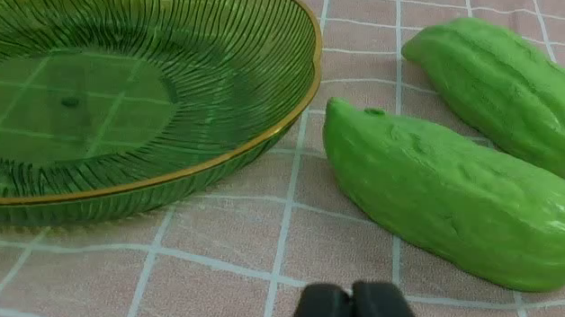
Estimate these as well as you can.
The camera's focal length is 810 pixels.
the spot at (60, 210) depth (centimetres) = 31.9
depth at the spot at (18, 291) (centimetres) = 32.1
the spot at (546, 314) depth (from camera) (centimetres) = 32.7
